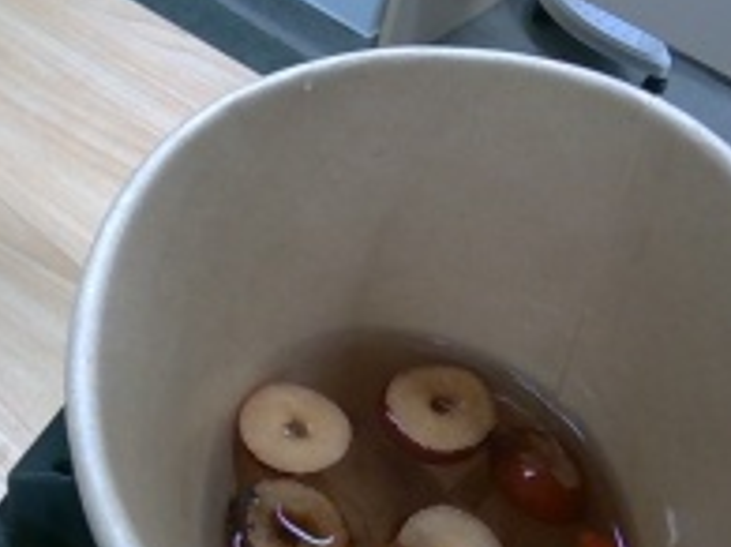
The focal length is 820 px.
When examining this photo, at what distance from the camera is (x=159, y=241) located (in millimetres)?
86

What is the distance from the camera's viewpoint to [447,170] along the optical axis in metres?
0.11

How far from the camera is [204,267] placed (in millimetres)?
95

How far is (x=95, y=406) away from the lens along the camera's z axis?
0.07 metres

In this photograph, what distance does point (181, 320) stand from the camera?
0.09m

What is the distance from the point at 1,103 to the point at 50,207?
0.08 m

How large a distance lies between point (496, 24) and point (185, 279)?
198.3 centimetres

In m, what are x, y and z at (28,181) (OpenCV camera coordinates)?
(-0.154, -0.041, 0.373)

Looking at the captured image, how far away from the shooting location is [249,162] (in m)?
0.10

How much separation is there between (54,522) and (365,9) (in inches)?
64.58

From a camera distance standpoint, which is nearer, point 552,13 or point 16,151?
point 16,151

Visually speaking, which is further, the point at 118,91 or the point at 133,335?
the point at 118,91

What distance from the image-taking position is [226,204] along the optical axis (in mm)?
95

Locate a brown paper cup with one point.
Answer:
(459, 196)

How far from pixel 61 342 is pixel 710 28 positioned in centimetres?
125.6

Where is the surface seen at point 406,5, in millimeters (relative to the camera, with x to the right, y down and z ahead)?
(79, -516, 1616)

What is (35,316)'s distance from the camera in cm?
31.9

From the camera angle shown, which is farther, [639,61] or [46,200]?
[639,61]
